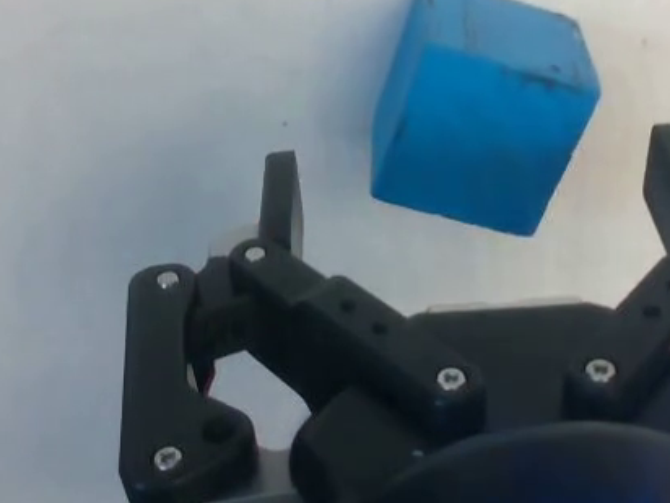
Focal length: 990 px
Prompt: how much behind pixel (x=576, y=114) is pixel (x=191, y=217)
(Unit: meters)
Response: The depth gap between pixel (x=576, y=114) and the farther pixel (x=191, y=217) is 0.080 m.

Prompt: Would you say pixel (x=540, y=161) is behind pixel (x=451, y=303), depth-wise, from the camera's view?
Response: no

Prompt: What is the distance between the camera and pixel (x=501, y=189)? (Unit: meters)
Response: Looking through the camera, pixel (x=501, y=189) is about 0.283 m away.

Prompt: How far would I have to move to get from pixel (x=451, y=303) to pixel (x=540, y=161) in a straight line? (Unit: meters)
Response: distance from pixel (x=451, y=303) to pixel (x=540, y=161) is roughly 0.099 m

